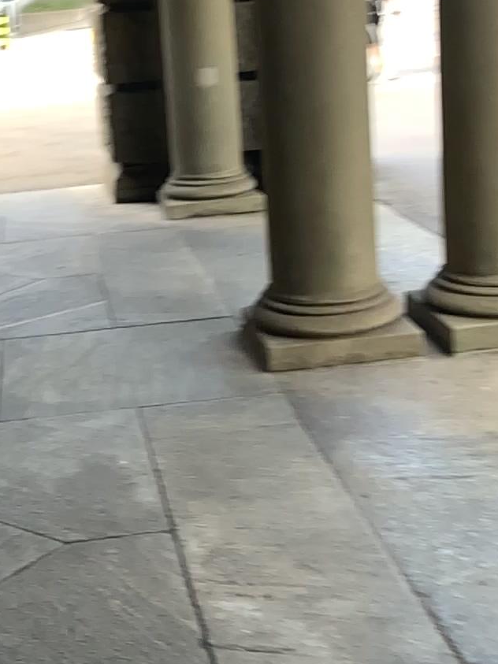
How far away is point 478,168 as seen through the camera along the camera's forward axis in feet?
15.5

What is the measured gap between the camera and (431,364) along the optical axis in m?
4.60

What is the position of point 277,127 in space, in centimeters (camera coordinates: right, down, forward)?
(11, -74, 457)

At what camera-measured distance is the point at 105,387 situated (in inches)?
176

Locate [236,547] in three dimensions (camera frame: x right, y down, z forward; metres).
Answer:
(-0.03, 0.54, 3.26)

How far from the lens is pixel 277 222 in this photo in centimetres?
469

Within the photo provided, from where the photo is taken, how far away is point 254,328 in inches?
184

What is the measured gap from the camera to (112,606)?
299 centimetres

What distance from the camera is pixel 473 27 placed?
180 inches

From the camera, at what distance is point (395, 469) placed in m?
3.70

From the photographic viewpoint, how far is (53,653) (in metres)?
2.80
